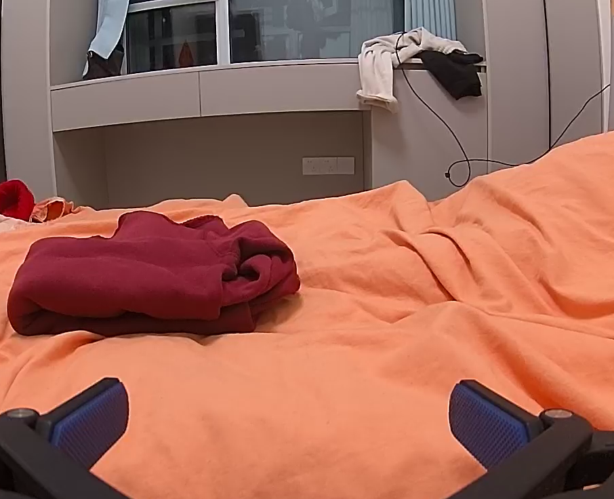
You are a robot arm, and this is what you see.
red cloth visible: True
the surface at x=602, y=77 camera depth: 1.82 m
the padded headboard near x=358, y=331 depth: No padded headboard in this image
